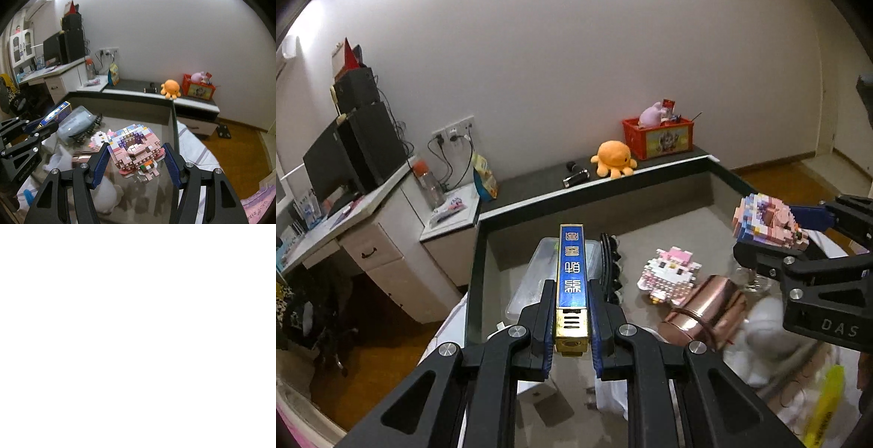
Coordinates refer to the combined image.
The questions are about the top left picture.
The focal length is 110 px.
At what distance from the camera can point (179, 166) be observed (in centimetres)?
7.2

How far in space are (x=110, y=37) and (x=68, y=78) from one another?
0.63 meters

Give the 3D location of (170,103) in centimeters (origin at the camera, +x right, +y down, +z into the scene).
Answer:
(7.5, -3.2, 22.5)

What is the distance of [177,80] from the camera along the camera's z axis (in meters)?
1.08

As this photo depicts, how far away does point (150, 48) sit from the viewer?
2.997 feet

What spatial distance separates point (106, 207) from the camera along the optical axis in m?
0.08

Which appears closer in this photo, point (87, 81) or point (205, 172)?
point (205, 172)

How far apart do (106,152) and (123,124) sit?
146 mm

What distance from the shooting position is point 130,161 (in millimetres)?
87

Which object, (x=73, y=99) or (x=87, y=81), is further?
(x=87, y=81)

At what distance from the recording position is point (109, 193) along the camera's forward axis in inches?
3.40

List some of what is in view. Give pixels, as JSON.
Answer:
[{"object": "white glass-door cabinet", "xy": [20, 47]}]

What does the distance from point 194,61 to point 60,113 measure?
120.5 centimetres

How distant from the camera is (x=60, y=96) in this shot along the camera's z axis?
2.871 ft

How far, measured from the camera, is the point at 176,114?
93.3 cm

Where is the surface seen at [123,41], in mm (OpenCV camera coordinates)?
(-126, -812, 903)

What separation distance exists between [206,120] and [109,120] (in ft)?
3.23

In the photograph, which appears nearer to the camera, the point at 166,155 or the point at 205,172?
the point at 205,172
